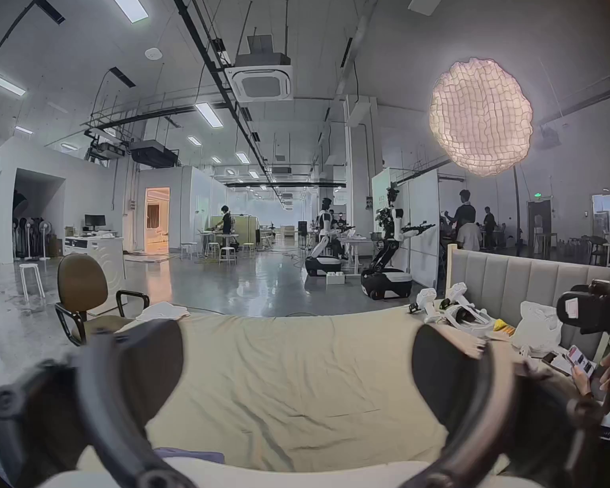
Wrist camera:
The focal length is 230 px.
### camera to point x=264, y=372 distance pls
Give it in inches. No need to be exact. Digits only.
29

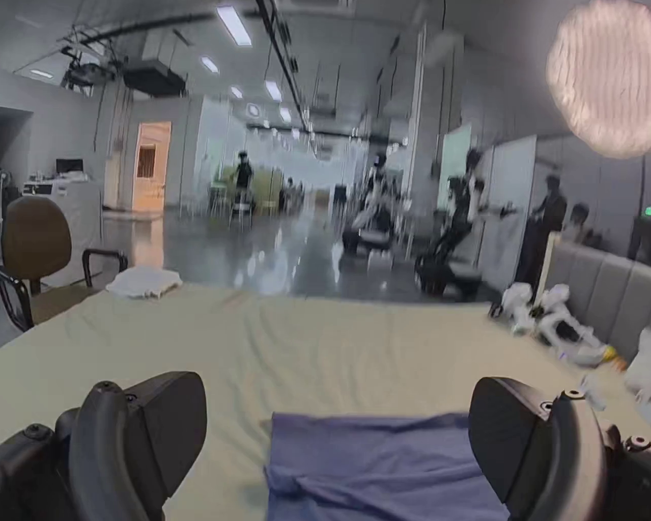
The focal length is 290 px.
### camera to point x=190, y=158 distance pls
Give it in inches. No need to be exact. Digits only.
245

